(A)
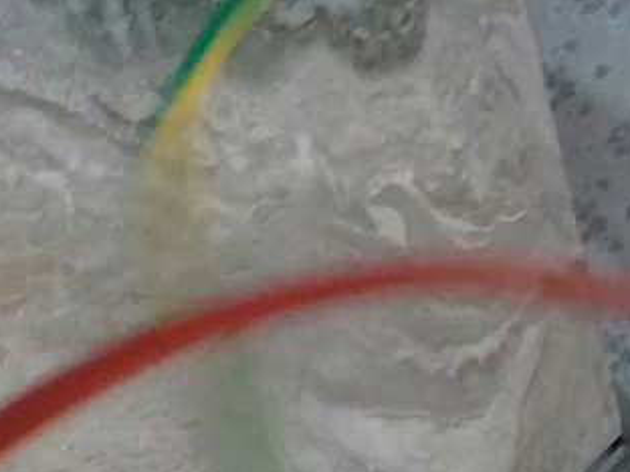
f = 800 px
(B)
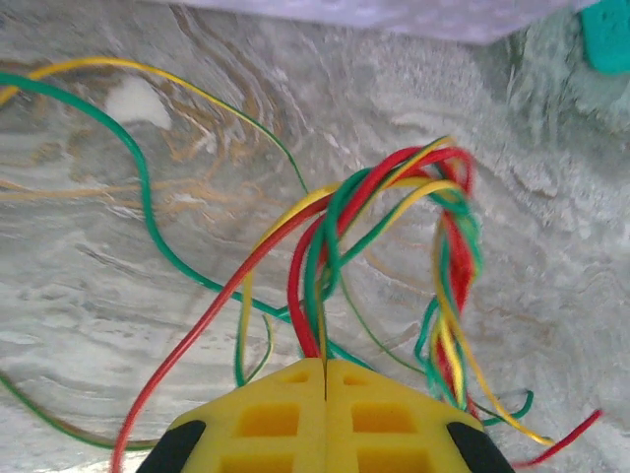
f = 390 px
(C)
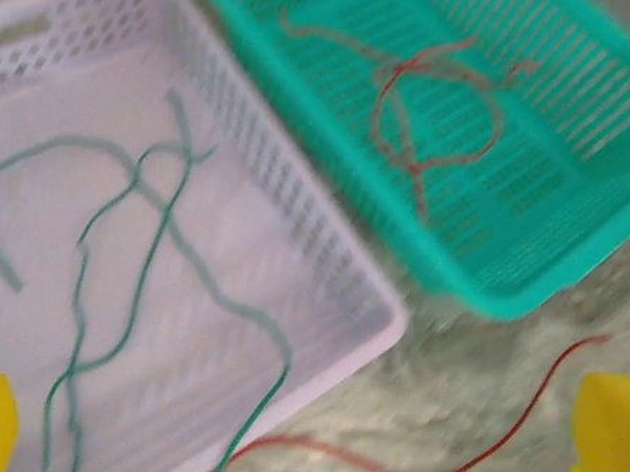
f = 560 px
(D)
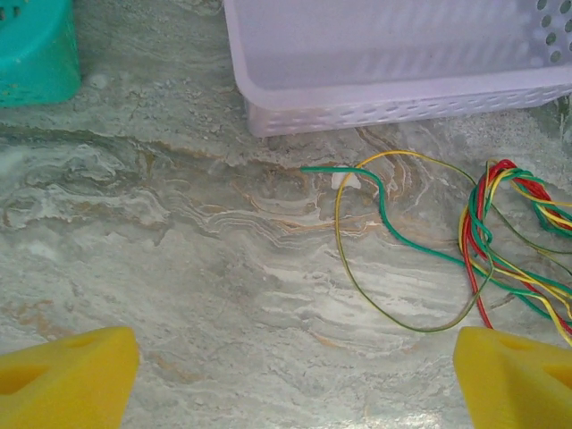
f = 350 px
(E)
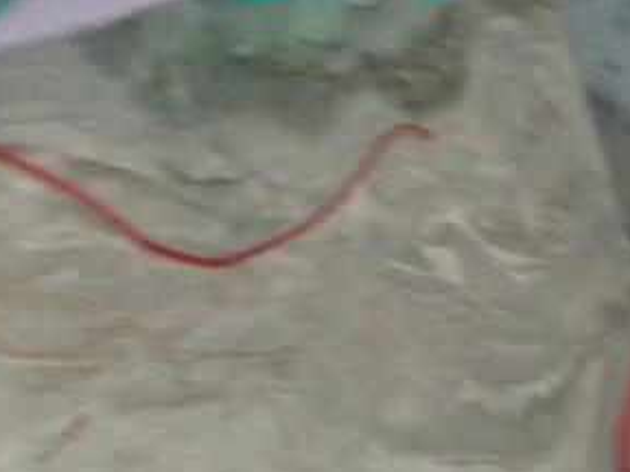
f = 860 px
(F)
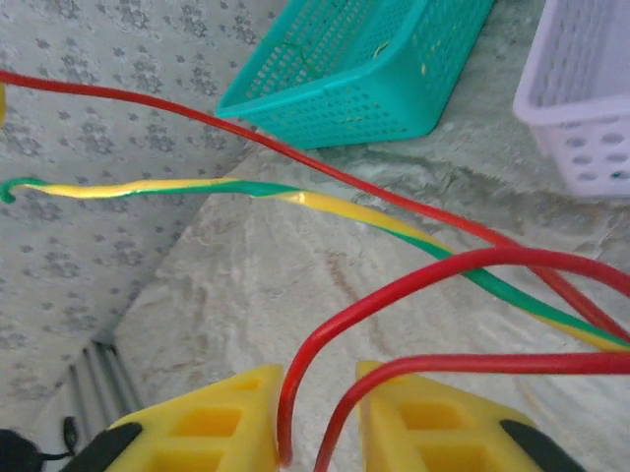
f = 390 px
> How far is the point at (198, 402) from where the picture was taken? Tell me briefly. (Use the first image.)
31.9 cm or so.
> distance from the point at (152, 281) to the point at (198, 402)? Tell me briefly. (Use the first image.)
Roughly 5.3 cm in a straight line.
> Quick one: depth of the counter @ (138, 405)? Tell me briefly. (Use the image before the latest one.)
About 31.2 cm from the camera.
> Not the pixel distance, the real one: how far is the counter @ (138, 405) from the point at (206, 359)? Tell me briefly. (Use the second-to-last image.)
Close to 3.6 cm.
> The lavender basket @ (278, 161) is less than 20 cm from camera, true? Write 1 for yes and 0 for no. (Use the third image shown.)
0
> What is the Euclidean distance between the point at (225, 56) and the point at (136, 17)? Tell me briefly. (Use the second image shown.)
Roughly 3.3 cm in a straight line.
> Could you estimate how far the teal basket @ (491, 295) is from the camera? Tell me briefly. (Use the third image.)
Roughly 34.5 cm from the viewpoint.
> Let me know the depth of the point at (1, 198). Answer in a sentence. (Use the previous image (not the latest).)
The point at (1, 198) sits about 29.1 cm away.
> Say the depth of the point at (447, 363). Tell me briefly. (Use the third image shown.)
About 41.8 cm from the camera.
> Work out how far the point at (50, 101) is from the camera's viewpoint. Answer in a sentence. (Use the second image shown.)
It's 12.7 cm away.
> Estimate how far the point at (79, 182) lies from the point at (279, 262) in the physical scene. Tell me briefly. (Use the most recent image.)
Roughly 34.7 cm.
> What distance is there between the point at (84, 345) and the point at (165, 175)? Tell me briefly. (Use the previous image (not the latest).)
Close to 7.8 cm.
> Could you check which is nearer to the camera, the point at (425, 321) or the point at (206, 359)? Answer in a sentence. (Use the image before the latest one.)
The point at (206, 359) is closer to the camera.
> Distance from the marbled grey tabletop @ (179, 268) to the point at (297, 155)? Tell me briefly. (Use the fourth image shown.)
Just about 11.0 cm.
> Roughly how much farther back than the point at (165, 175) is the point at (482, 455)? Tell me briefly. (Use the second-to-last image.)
Looks like 10.7 cm.
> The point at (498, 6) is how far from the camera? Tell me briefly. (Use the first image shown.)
Around 56.4 cm.
